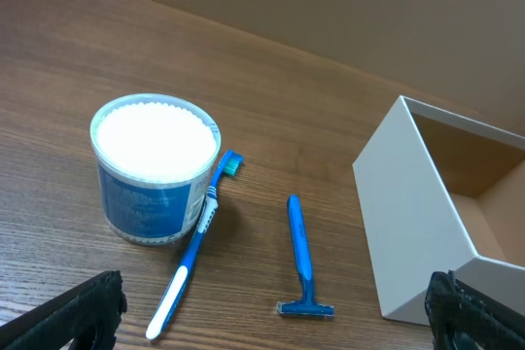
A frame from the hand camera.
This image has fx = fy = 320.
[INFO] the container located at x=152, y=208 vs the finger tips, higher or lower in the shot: higher
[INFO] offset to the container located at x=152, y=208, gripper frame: left: 79 mm, then down: 35 mm, then forward: 100 mm
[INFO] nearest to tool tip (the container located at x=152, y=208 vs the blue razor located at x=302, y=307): container
